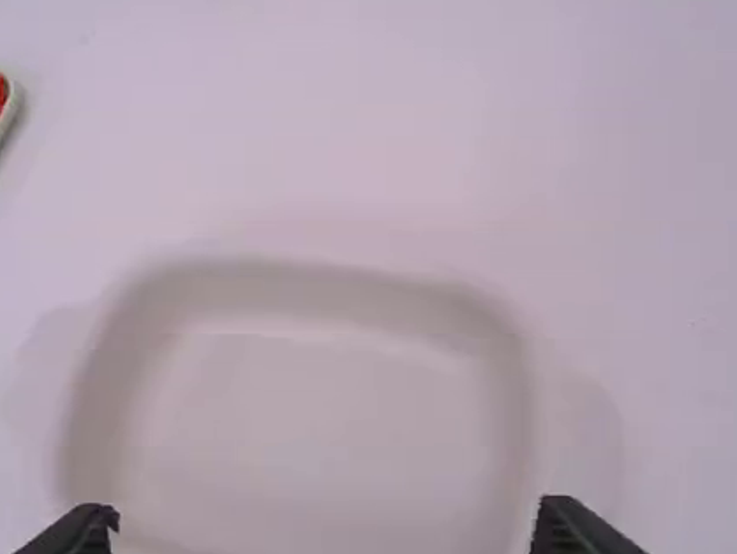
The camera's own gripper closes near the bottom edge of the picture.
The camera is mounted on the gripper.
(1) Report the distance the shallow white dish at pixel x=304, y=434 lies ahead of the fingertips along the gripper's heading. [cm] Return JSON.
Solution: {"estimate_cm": 17.2}
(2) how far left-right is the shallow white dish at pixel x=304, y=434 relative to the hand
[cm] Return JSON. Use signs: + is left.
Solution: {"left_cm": 1.0}
